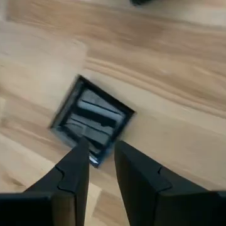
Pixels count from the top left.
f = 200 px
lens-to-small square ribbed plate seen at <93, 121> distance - 186 millimeters.
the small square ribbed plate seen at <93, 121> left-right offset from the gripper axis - Left by 3 millimeters.
